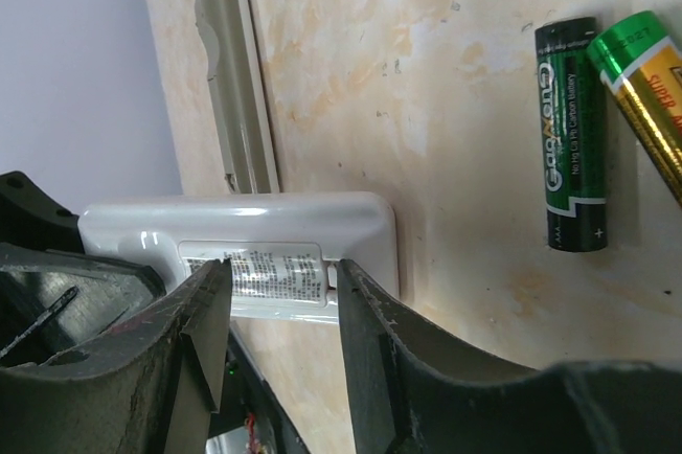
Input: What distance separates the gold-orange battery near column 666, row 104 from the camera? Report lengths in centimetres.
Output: 6.6 centimetres
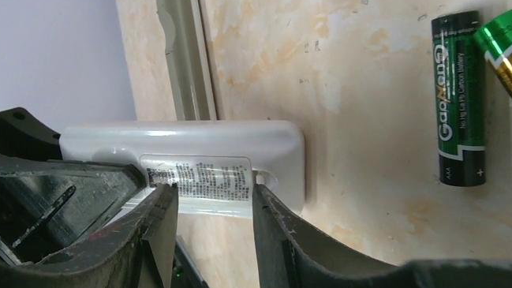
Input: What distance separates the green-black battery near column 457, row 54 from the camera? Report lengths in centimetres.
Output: 8.0 centimetres
